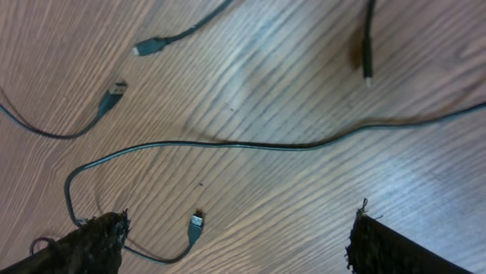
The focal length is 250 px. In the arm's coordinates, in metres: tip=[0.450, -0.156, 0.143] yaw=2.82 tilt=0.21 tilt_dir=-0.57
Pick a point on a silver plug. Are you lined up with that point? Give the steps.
Silver plug: pixel (196, 223)
Spot straight below the gripper: (273, 115)
Offset right in the picture: about -0.083 m
Offset up in the picture: about -0.138 m
Picture right, in the arm's axes = (cos(yaw), sin(yaw)) = (cos(2.82), sin(2.82)) = (-0.949, 0.316)
Picture up, in the arm's axes = (-sin(yaw), cos(yaw)) = (-0.316, -0.949)
Move = offset right * picture right + offset up * picture up = -0.083 * (-0.949, 0.316) + (-0.138) * (-0.316, -0.949) = (0.122, 0.105) m
Target = tip + move = (0.450, -0.156) + (0.122, 0.105) = (0.572, -0.051) m
Distance to move = sqrt(0.122^2 + 0.105^2) = 0.161 m
Lined up (within 0.02 m)? 0.161 >= 0.02, so no
